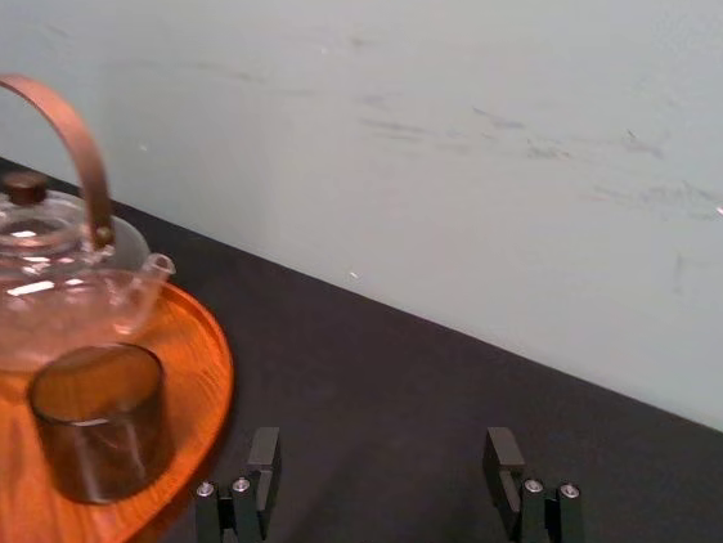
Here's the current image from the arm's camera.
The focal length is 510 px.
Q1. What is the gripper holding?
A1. The gripper isn't holding anything.

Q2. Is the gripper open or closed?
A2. It's open.

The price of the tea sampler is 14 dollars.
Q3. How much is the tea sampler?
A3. The tea sampler costs 14 dollars.

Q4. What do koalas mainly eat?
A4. Koalas mainly eat eucalyptus leaves.

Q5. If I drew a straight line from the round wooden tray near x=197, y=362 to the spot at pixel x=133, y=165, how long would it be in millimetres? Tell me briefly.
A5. Roughly 345mm in a straight line.

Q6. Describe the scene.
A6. A clear glass teapot with a curved handle and a dark, see-through cup sit on a round orange-brown wooden tray at the left. The tray is on a black surface next to a pale, scuffed wall. Two dark gripper fingers show at the bottom edge.

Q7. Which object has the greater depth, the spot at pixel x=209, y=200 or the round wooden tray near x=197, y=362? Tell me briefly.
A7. That would be the spot at pixel x=209, y=200.

